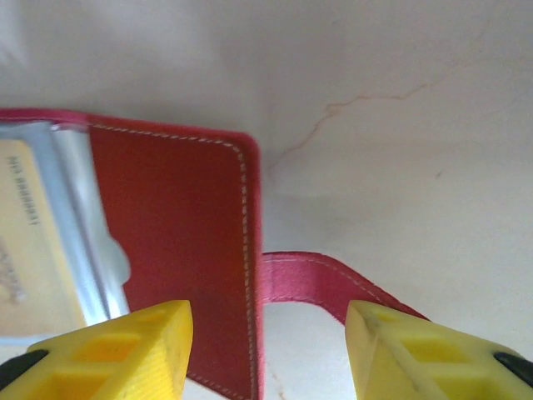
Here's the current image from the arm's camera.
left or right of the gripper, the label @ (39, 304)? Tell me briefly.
Left for the label @ (39, 304).

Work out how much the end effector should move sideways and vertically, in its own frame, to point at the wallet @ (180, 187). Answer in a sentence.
It's 0.030 m left and 0.026 m up in the gripper's frame.

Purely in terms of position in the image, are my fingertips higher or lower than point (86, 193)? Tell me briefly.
In the image, the fingertips appear lower than point (86, 193).

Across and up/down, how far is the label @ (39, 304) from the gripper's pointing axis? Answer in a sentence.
The sideways and vertical offset from the gripper's axis to the label @ (39, 304) is 0.094 m left and 0.025 m down.

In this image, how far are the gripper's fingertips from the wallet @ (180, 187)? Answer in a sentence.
I'd put it at 0.051 m.

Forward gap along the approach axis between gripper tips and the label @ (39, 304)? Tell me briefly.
0.029 m ahead.

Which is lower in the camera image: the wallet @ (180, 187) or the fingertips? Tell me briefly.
In the camera image, the fingertips appear lower than the wallet @ (180, 187).

